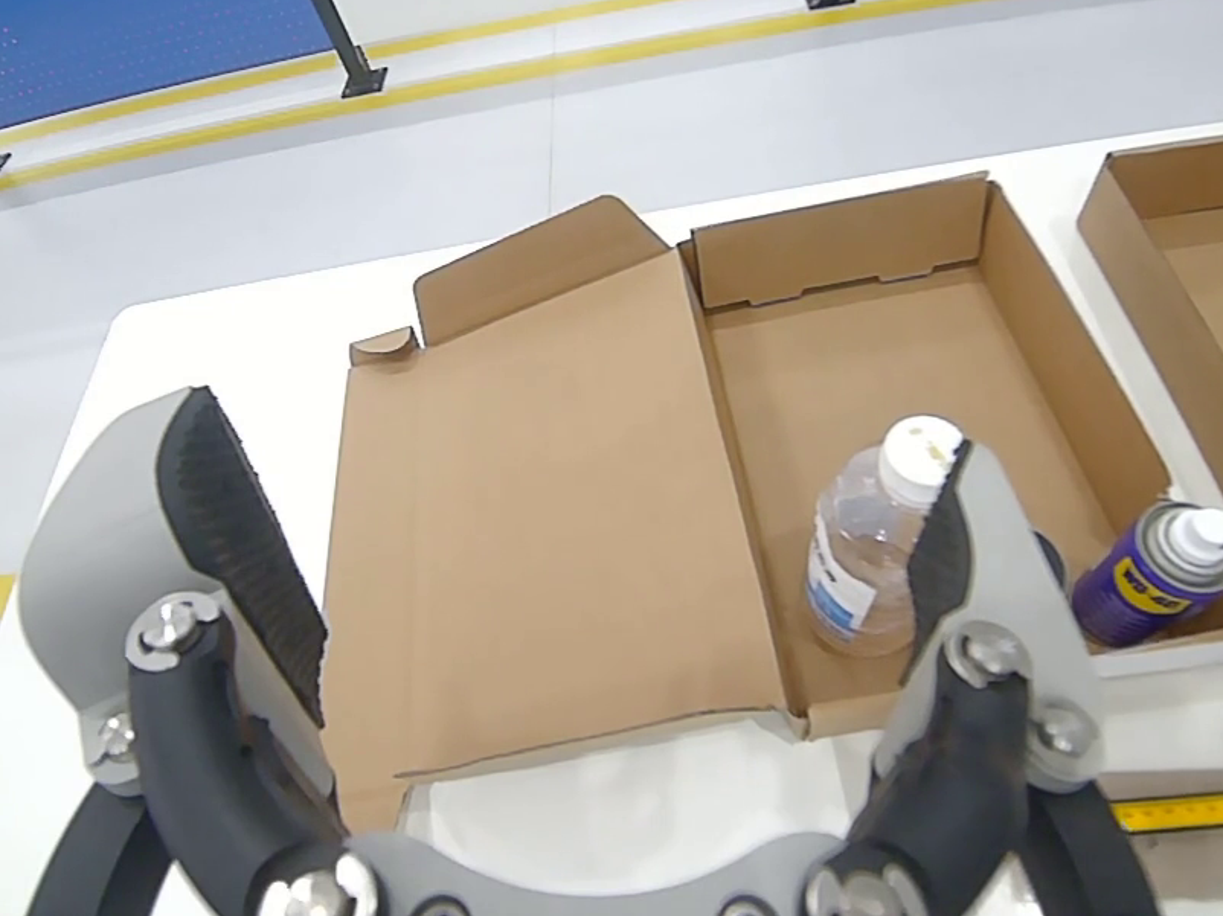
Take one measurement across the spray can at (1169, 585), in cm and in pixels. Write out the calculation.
Physical span: about 4.6 cm
Endpoints: (1121, 537), (1198, 614)
Apparent span = sqrt((1198 - 1121)^2 + (614 - 537)^2) = 109 px
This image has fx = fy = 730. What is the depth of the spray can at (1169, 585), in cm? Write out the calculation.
Distance from the camera = focal length * physical span / apparent span = 730 * 4.6 / 109 = 30.8 cm
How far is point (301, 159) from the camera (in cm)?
215.9
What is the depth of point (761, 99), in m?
1.977
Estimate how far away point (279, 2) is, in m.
2.159
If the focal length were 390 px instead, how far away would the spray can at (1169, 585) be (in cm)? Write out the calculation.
Distance from the camera = focal length * physical span / apparent span = 390 * 4.6 / 109 = 16.5 cm
